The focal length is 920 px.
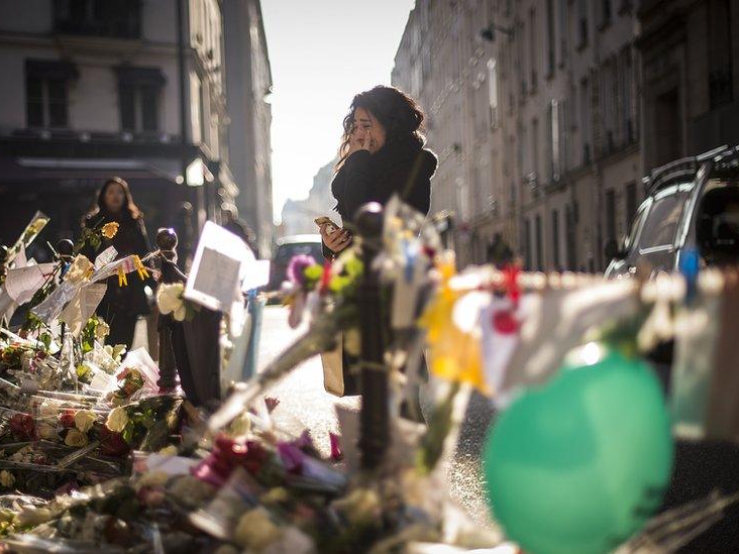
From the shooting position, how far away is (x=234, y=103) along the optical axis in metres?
55.0

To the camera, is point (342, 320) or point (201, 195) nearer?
point (342, 320)

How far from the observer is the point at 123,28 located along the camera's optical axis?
29.1 metres

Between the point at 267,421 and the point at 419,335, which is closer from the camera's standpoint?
the point at 419,335

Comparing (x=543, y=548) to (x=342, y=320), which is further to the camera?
(x=342, y=320)

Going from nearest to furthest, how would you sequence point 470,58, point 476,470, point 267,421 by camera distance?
point 267,421, point 476,470, point 470,58

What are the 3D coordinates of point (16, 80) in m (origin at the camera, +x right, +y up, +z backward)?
(-10.90, 6.08, -27.95)

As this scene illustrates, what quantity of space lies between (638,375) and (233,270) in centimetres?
115

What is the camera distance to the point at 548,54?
103 ft

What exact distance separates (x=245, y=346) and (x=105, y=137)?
27537 millimetres

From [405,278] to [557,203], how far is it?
30.5m

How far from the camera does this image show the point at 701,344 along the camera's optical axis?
1547 mm

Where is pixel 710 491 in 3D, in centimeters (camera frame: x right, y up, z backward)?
(155, -98, -424)

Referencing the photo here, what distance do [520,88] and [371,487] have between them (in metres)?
35.5

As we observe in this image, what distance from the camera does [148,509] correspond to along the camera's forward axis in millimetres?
2296

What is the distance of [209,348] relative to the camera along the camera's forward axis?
2942mm

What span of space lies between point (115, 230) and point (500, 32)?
118 ft

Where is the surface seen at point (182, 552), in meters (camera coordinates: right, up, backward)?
(-0.43, -0.64, -2.10)

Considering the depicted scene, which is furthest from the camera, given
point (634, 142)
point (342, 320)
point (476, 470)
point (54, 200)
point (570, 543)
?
point (54, 200)

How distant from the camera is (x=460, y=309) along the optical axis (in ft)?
5.75

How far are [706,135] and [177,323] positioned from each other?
667 inches

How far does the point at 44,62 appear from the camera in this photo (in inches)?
1117

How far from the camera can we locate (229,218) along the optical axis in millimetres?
13737
